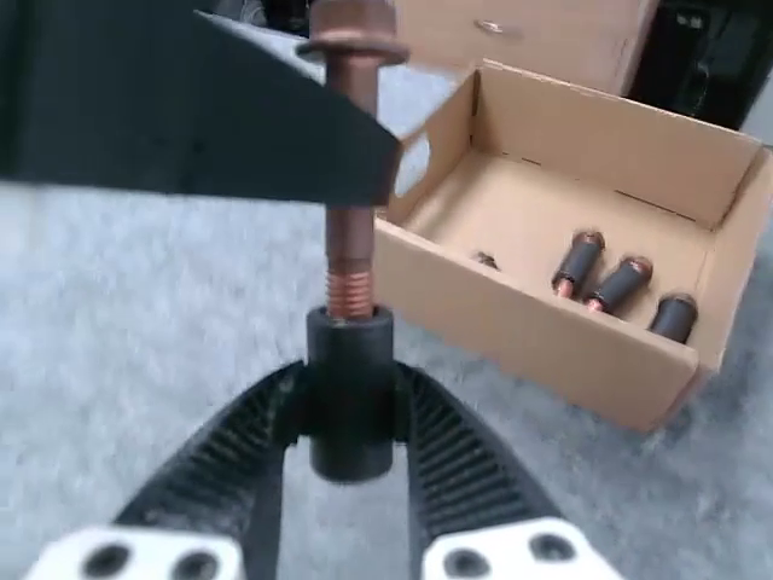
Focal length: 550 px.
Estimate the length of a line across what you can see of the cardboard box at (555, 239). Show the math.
Actual span ≈ 19.8 cm
Opposite edges: (406, 192), (739, 298)
Apparent span = sqrt((739 - 406)^2 + (298 - 192)^2) = 349 px
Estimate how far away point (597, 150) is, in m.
0.374
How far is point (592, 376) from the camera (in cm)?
25.4
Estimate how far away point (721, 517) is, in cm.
23.6
